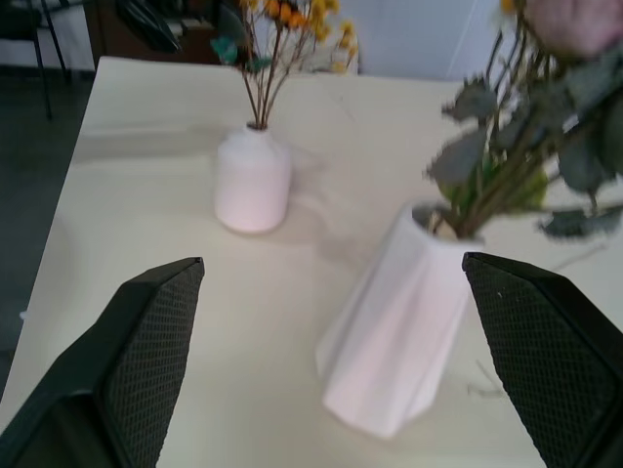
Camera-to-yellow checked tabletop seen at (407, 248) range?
I can't tell, because I don't see any yellow checked tabletop.
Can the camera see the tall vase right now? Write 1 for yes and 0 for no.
1
